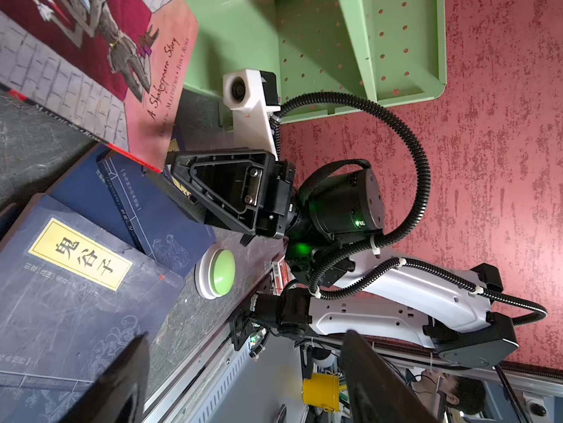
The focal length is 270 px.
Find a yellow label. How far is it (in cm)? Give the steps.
Pixel: (63, 247)
Endpoints: (40, 234), (122, 280)
Apparent size = √((122 - 40)² + (280 - 234)²) = 94 px
Actual size ≈ 8.8 cm
Distance = focal length · actual size / apparent size = 270 · 8.8 / 94 = 25.3 cm
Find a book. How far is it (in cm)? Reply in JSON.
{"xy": [74, 25], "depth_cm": 14.6}
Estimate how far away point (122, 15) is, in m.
0.17
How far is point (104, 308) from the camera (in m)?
0.27
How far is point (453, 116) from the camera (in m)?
0.66
